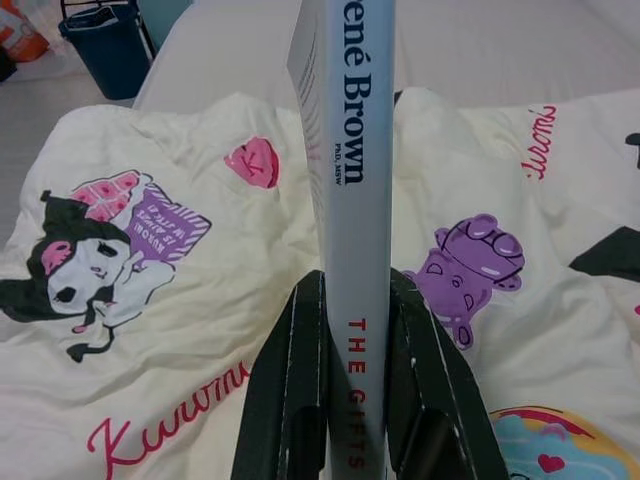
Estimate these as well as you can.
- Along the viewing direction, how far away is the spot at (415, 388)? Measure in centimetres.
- Close to 6.8 centimetres.
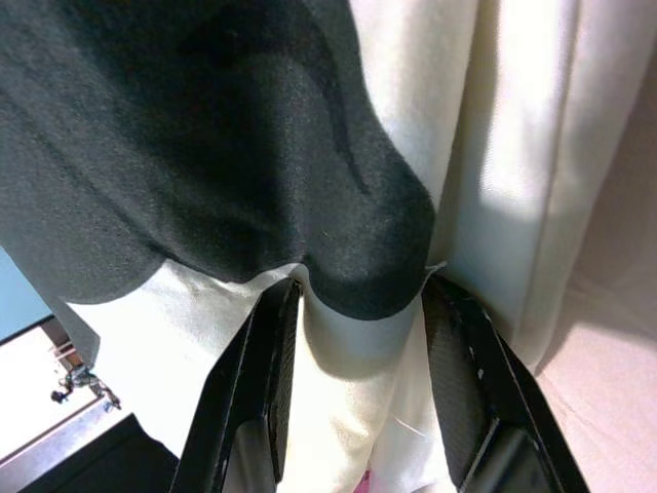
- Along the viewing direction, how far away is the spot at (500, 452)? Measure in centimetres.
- Close to 7.0 centimetres.
